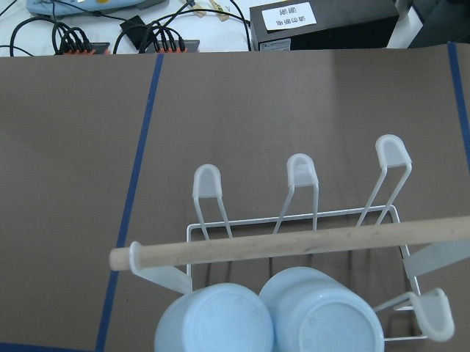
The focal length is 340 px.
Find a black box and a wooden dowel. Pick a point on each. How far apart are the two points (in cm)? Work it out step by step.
Black box: pixel (348, 23), depth ~ 53.1 cm
Wooden dowel: pixel (438, 230), depth ~ 19.4 cm
Gap in the image plane ~ 27.6 cm
Depth gap = 53.1 - 19.4 = 33.7 cm
Straight-line distance = sqrt(gap in the image plane**2 + depth gap**2) = sqrt(27.6**2 + 33.7**2) = 43.6 cm
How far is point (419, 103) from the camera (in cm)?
42.3
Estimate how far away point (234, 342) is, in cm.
19.5
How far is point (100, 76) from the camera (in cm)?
49.3
